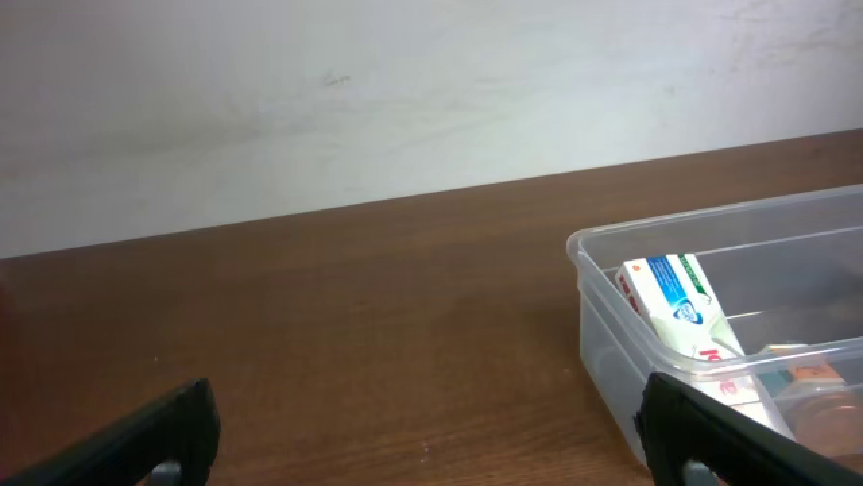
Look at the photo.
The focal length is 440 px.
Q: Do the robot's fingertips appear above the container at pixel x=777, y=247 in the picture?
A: No.
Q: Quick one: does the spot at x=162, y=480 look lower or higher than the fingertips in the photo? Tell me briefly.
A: The spot at x=162, y=480 is lower in the photo.
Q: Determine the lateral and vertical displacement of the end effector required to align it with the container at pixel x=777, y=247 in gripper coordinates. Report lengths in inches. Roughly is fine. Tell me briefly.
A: The gripper should go 10 inches right and 3 inches down.
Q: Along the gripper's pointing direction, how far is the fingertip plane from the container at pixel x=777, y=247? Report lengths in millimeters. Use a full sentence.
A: Ignoring sideways offset, the container at pixel x=777, y=247 is ahead of the fingertips along the tool axis by 214 millimeters.
